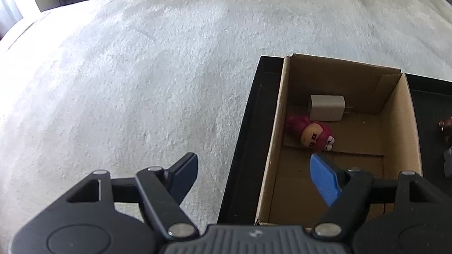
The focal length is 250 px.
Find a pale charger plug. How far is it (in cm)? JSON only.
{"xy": [327, 108], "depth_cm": 31.9}
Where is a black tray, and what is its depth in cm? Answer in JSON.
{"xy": [248, 128], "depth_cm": 34.2}
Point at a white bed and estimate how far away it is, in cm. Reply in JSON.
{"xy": [157, 61], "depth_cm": 47.3}
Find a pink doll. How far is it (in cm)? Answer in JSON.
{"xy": [312, 133], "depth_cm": 29.0}
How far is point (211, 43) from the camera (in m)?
0.50
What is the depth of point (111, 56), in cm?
50.5
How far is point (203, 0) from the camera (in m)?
0.63
